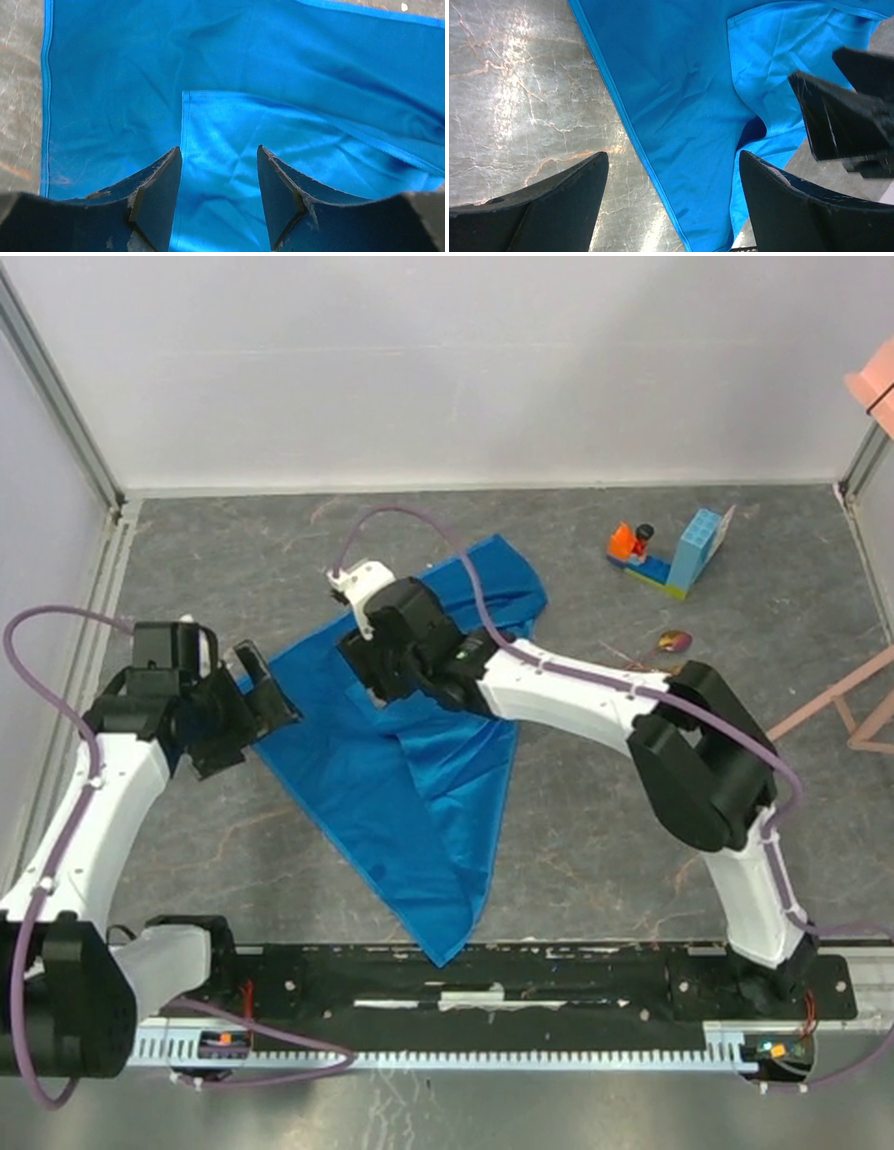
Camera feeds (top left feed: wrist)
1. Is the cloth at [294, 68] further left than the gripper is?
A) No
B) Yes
A
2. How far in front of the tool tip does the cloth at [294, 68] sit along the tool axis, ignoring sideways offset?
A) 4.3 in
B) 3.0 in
A
